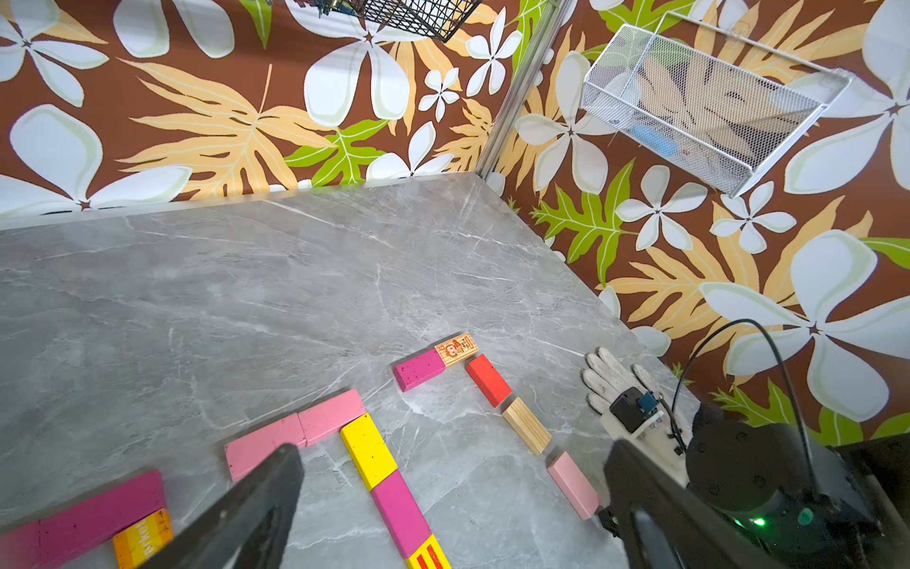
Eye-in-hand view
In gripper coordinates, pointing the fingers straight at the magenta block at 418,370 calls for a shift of 42 millimeters left and 178 millimeters down.
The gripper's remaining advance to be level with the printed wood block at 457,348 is 283 millimeters.
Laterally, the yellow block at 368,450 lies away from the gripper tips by 84 millimeters left.
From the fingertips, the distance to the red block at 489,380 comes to 334 millimeters.
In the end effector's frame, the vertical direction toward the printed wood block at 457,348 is down.
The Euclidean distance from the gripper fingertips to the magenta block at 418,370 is 300 millimeters.
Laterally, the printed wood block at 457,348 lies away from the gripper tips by 6 millimeters right.
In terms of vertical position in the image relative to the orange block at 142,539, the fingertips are further up.
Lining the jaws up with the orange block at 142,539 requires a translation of 221 millimeters left and 168 millimeters down.
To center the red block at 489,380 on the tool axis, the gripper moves 49 millimeters right and 210 millimeters down.
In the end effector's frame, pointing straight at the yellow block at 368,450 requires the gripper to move down.
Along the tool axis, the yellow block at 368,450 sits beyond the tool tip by 148 millimeters.
